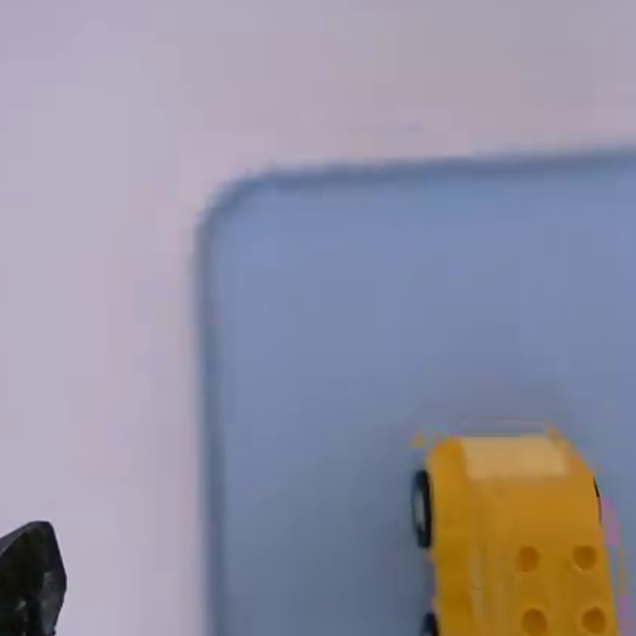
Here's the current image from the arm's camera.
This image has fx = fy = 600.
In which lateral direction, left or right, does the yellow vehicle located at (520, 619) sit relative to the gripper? Should be right.
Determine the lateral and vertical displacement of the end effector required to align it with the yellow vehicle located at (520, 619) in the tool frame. It's 4.5 centimetres to the right and 6.7 centimetres down in the gripper's frame.
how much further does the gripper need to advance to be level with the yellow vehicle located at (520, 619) Approximately 4.0 centimetres.
